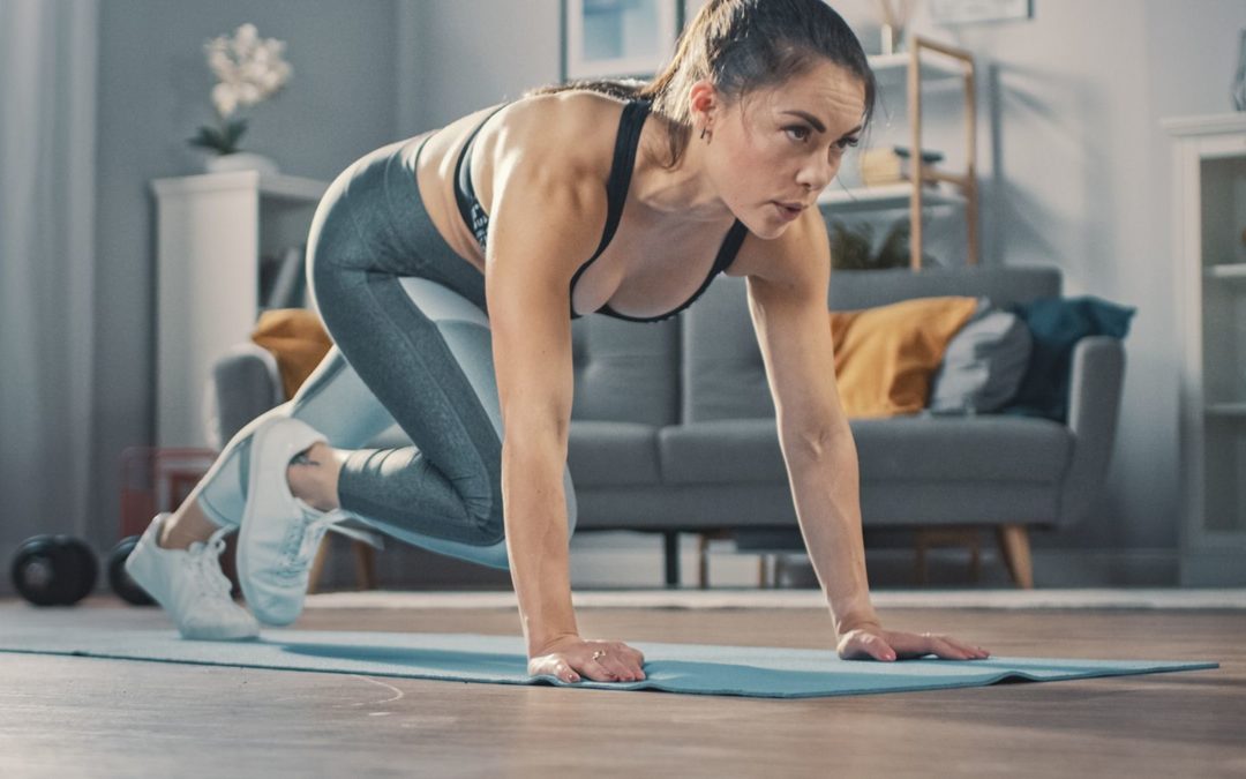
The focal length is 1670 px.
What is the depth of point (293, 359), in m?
4.363
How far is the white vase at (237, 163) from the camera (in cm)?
514.8
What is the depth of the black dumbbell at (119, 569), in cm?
380.9
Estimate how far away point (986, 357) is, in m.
4.074
